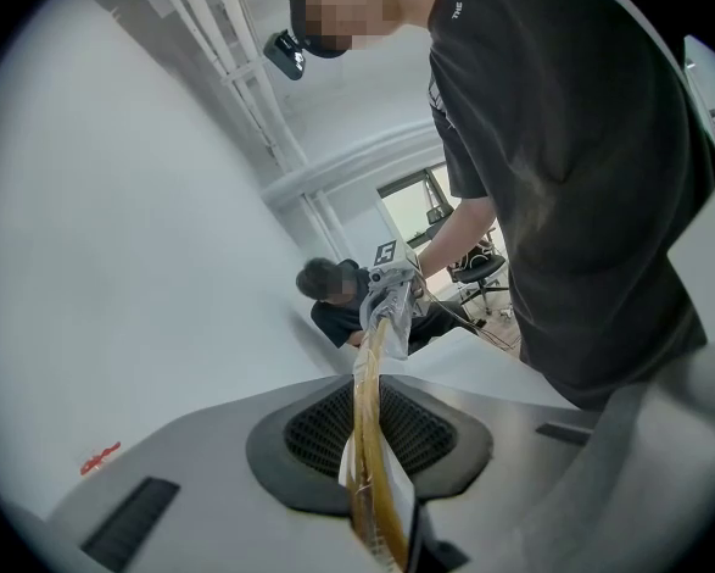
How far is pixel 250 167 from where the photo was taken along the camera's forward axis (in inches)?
66.09

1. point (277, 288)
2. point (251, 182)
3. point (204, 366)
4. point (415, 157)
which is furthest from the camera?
point (415, 157)

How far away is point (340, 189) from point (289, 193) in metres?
0.667

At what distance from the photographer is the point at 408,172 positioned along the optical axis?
87.82 inches

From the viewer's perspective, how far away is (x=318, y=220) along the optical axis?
199.5cm

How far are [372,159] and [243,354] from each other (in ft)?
7.053

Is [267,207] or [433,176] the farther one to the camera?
[433,176]

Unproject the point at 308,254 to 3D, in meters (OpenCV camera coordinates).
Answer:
(-0.600, -0.397, 2.211)

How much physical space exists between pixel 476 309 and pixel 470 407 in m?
2.188

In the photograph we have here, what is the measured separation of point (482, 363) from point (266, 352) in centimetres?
65.3

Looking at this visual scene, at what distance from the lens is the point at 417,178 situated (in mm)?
2374

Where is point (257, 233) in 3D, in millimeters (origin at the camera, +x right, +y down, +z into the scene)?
(-653, -345, 1101)

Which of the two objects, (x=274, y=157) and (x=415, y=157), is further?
(x=415, y=157)

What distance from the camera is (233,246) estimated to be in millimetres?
729

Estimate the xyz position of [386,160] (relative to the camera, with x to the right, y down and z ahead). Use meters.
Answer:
(0.362, -1.619, 2.066)

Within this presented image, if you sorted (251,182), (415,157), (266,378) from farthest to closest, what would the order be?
(415,157)
(251,182)
(266,378)

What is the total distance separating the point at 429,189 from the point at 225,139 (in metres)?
2.580

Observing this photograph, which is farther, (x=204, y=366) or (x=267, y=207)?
(x=267, y=207)

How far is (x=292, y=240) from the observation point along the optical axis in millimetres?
2093

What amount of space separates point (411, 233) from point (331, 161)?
144.2 centimetres

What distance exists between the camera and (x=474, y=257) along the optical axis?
163.2cm

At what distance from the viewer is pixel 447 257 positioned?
0.386 m

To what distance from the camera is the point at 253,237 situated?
1012 mm
